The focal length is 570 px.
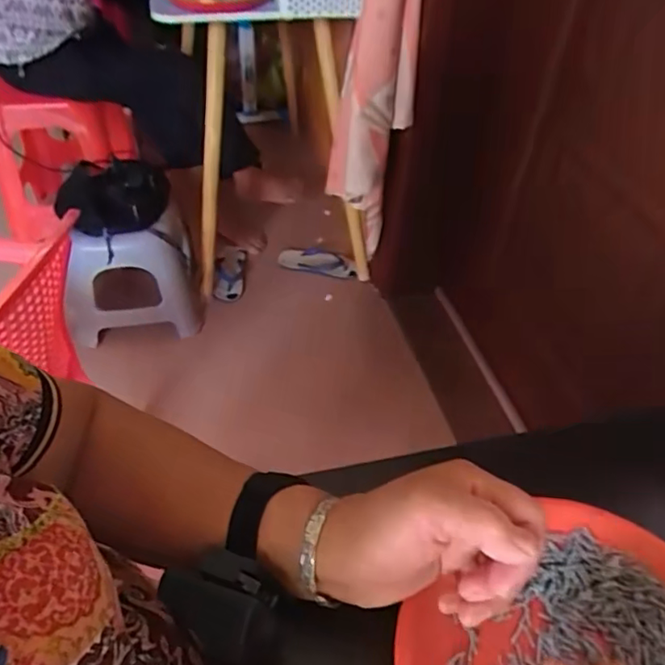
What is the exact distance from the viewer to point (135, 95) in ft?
4.868

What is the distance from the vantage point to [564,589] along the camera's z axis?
1.133 feet

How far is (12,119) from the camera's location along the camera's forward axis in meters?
1.355

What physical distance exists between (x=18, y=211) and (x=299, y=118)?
923mm

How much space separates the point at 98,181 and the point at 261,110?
49.34 inches

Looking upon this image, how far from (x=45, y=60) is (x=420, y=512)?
140.9 cm

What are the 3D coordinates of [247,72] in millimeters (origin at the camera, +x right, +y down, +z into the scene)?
(-310, -948, 2085)

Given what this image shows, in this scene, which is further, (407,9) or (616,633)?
(407,9)

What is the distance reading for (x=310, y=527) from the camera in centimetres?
29.6

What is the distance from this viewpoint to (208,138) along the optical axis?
4.643ft

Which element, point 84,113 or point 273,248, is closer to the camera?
point 84,113

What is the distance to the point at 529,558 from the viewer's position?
0.262 m

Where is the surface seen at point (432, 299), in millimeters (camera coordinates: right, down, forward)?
(282, -92, 1616)

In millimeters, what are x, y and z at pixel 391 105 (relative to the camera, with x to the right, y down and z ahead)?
(120, -468, 1178)

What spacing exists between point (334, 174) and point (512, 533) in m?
1.200

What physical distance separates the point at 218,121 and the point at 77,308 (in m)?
0.563

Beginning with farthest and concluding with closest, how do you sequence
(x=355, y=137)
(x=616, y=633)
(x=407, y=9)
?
(x=355, y=137) > (x=407, y=9) > (x=616, y=633)

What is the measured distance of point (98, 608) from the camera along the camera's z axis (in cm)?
26.6

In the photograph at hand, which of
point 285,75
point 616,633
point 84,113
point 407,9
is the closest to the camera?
point 616,633

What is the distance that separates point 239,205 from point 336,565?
156.6 cm

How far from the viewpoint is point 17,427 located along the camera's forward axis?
30.7 cm

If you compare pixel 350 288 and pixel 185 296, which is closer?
pixel 185 296

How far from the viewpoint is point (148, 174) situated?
1330mm
